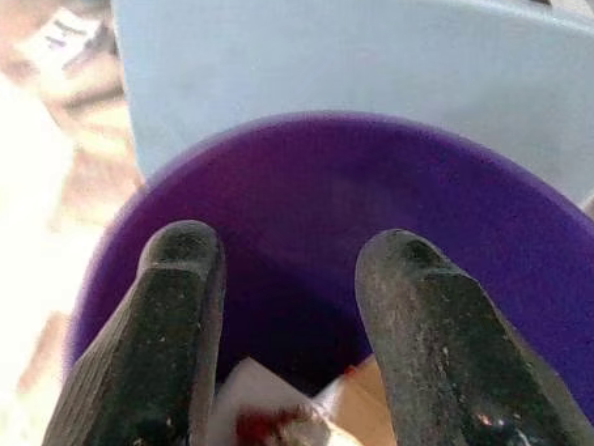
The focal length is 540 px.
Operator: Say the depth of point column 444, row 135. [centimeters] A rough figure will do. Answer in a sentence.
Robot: From the viewpoint of this photo, point column 444, row 135 is 30 cm away.
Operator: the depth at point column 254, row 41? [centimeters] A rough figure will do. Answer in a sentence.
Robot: In camera coordinates, point column 254, row 41 has a depth of 33 cm.
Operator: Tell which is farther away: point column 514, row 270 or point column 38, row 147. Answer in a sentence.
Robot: Of point column 514, row 270 and point column 38, row 147, the more distant from the viewpoint is point column 38, row 147.
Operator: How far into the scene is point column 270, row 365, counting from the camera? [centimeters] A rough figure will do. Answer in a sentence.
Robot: Point column 270, row 365 has a depth from the camera of 45 cm.
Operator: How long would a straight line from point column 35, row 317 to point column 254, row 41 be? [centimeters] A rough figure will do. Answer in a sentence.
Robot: A string stretched from point column 35, row 317 to point column 254, row 41 would measure 64 cm.
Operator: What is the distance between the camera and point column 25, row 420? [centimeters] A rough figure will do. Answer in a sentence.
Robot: Relative to the camera, point column 25, row 420 sits at a depth of 70 cm.
